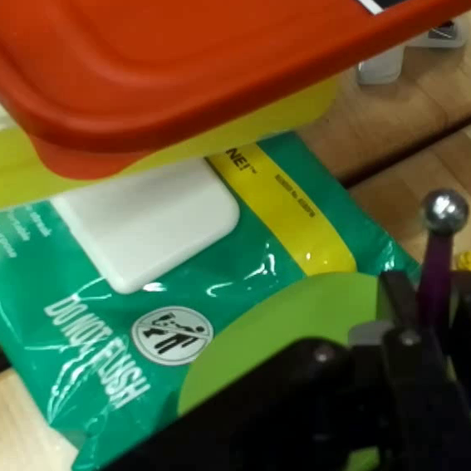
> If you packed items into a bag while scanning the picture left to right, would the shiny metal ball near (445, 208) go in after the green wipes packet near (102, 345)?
yes
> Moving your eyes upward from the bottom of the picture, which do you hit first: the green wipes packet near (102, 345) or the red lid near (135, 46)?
the green wipes packet
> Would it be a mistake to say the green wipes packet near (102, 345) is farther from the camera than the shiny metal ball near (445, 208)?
no
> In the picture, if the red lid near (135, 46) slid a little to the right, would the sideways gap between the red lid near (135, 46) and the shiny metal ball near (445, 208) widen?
no
